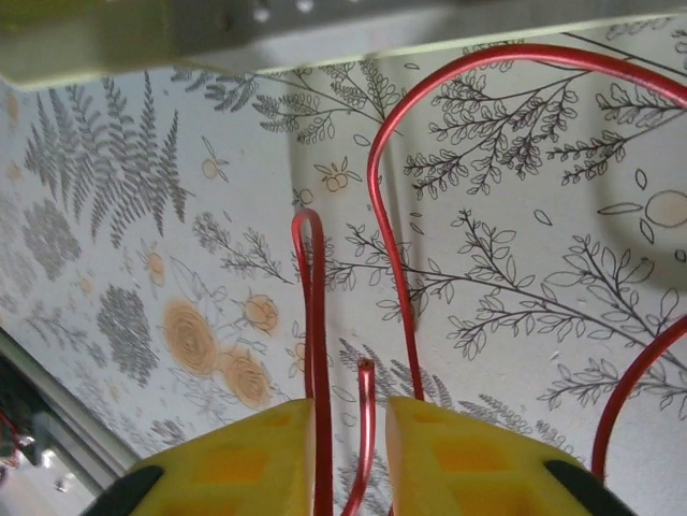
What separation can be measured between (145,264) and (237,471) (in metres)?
0.18

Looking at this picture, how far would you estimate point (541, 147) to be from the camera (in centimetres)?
11.1

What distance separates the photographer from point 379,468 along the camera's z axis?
0.544ft

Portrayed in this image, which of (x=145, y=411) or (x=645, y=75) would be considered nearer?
(x=645, y=75)

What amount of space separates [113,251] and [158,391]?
8.5cm

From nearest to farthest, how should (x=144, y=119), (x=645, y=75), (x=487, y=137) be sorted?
1. (x=645, y=75)
2. (x=487, y=137)
3. (x=144, y=119)

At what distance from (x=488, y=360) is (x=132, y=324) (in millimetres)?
201

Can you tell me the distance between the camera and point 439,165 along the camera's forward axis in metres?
0.13

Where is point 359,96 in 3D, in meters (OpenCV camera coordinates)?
(0.004, -0.052, 0.136)

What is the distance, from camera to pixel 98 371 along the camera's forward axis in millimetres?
277

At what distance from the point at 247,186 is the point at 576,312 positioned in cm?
12.5

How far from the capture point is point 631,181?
0.10 metres

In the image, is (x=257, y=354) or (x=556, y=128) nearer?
(x=556, y=128)

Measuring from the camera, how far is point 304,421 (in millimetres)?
77

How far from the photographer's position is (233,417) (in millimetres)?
209

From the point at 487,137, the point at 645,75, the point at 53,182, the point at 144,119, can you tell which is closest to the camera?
the point at 645,75

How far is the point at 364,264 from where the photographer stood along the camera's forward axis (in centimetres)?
14.8

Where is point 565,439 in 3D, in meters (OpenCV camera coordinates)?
(0.066, 0.054, 0.125)

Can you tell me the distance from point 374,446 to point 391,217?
0.09m

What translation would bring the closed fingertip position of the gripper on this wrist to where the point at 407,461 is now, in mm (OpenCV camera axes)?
(8, -5, -30)

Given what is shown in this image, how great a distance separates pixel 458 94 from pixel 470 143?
14mm

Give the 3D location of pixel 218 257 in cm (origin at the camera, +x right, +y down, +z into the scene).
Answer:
(-5.8, 0.0, 18.8)

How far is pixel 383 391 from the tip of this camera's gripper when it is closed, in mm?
66

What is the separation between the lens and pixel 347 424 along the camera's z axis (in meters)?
0.17

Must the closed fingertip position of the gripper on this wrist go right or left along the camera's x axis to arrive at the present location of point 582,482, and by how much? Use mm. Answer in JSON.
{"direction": "right", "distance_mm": 31}

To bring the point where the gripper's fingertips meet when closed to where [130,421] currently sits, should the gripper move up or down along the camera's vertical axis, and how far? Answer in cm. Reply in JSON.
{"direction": "down", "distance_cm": 7.1}

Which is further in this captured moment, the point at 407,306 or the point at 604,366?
the point at 407,306
